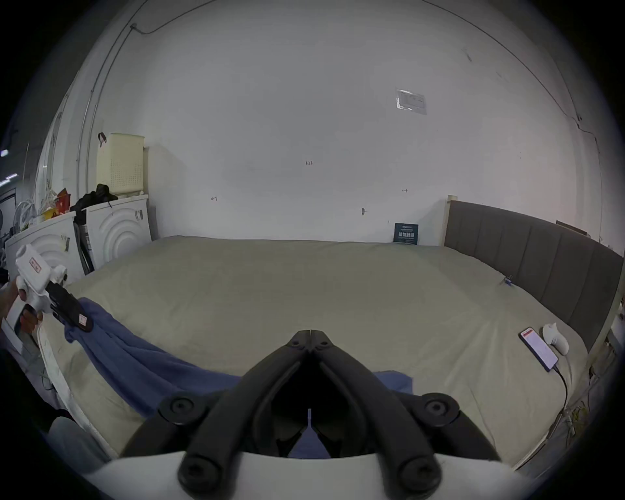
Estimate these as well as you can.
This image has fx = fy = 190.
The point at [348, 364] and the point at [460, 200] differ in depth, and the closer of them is the point at [348, 364].
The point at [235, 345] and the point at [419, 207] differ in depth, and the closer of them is the point at [235, 345].
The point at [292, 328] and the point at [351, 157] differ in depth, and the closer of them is the point at [292, 328].
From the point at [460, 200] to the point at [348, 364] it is 144.8 centimeters.
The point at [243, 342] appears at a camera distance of 32.5 centimeters.
